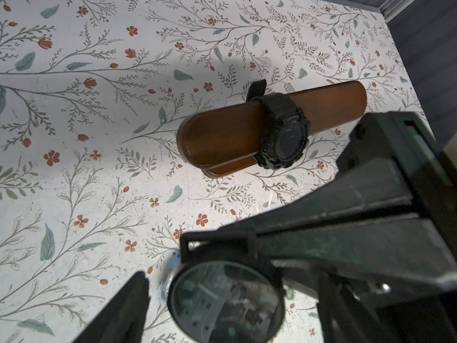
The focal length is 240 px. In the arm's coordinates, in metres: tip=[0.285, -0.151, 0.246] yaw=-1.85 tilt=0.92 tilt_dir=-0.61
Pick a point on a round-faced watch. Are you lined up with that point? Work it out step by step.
Round-faced watch: at (225, 303)
Where the gripper would land if lowered vertically: (228, 282)
Offset right in the image ≈ -0.006 m
Offset up in the image ≈ -0.006 m
Image right, in the arm's axes = (cos(yaw), sin(yaw)) = (cos(-1.85), sin(-1.85)) = (-0.276, -0.961)
Image up, in the arm's axes = (-sin(yaw), cos(yaw)) = (0.961, -0.276)
Move = offset right × image right + offset up × image up = -0.006 × (-0.276, -0.961) + (-0.006) × (0.961, -0.276) = (-0.004, 0.007) m
Goal = tip + move = (0.285, -0.151) + (-0.004, 0.007) = (0.281, -0.144) m
Distance to move = √((-0.004)² + 0.007²) = 0.008 m
Lined up (within 0.02 m)? 0.008 < 0.02, so yes
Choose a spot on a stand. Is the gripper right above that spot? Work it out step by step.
Stand: at (219, 136)
Where the gripper would land if lowered vertically: (228, 282)
Offset right in the image ≈ 0.022 m (as if seen from straight overhead; perspective puts the point's pixel left of the landing spot)
Offset up in the image ≈ 0.093 m
Image right, in the arm's axes = (cos(yaw), sin(yaw)) = (cos(-1.85), sin(-1.85)) = (-0.276, -0.961)
Image up, in the arm's axes = (-sin(yaw), cos(yaw)) = (0.961, -0.276)
Move = offset right × image right + offset up × image up = 0.022 × (-0.276, -0.961) + 0.093 × (0.961, -0.276) = (0.083, -0.047) m
Goal = tip + move = (0.285, -0.151) + (0.083, -0.047) = (0.368, -0.198) m
Distance to move = √(0.083² + (-0.047)²) = 0.095 m
Lined up (within 0.02 m)? 0.095 ≥ 0.02, so no
